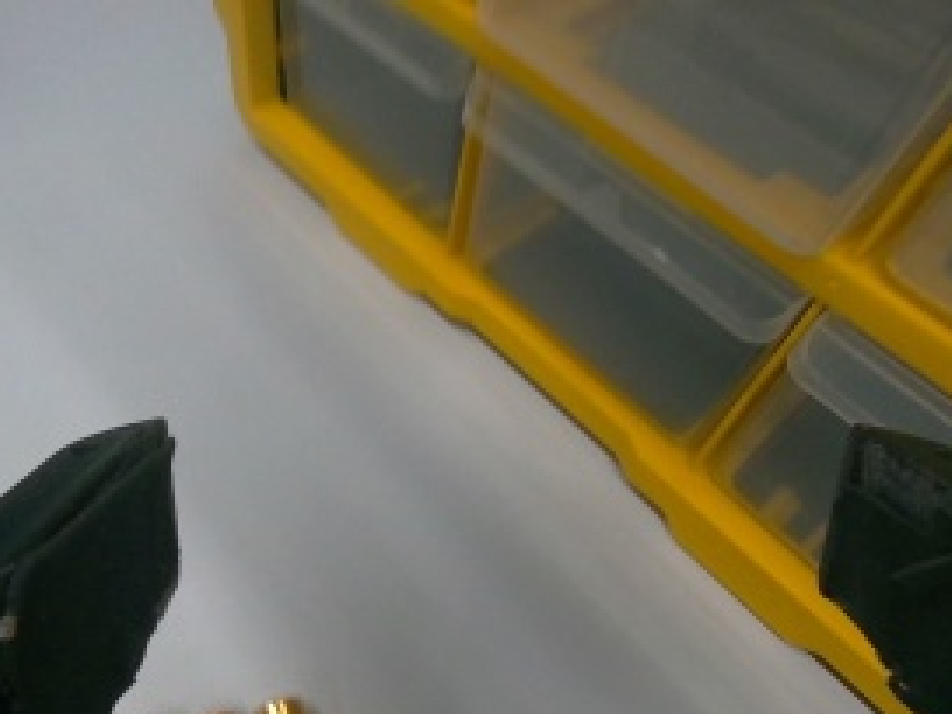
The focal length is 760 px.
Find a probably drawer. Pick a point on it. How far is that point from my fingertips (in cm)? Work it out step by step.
Where the fingertips would meet: pixel (482, 463), depth ≈ 11.2 cm
Probably drawer: pixel (649, 292), depth ≈ 23.0 cm
Ahead = object depth - fingertip depth = 23.0 - 11.2 = 11.8 cm
Right of the fingertips ≈ 6.0 cm
Down from the fingertips ≈ -4.5 cm
Straight-line distance = √(ahead² + right² + down²) = √(11.8² + 6.0² + (-4.5)²) = 14.0 cm
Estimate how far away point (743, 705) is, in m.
0.241
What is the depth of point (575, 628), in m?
0.249
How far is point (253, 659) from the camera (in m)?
0.233
